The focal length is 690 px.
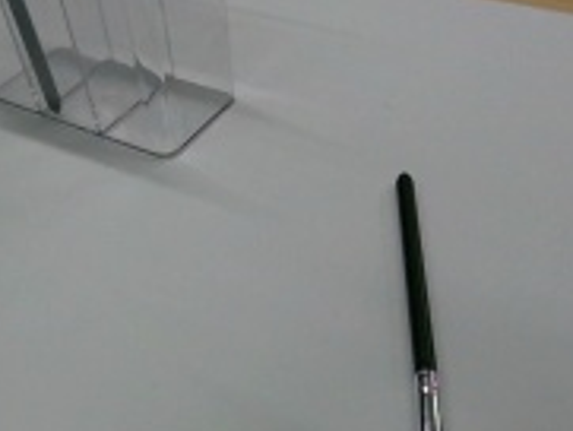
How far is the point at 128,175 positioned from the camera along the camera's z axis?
1.025 feet

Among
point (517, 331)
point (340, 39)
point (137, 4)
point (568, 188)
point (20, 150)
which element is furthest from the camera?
point (340, 39)

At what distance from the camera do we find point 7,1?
30.4cm

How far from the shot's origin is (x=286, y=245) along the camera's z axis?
0.275 meters

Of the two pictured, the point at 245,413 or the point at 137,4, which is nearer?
the point at 245,413

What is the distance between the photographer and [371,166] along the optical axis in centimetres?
30.8

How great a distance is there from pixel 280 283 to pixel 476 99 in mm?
147

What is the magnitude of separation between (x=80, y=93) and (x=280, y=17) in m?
0.143

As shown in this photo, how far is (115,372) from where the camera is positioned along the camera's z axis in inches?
9.17

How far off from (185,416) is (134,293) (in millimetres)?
60

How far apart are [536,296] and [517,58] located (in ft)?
0.526

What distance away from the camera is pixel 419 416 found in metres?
0.216

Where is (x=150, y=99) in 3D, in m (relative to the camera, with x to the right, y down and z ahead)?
(-0.059, -0.049, 0.298)

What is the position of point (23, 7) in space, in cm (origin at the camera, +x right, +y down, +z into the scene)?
(-11.5, -9.0, 30.1)

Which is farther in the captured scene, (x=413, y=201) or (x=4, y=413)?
(x=413, y=201)

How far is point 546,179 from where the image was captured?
0.297 meters

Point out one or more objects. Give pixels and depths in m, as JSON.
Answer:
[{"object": "loose brush", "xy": [422, 334], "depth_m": 0.234}]

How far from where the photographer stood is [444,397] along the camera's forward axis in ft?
0.725
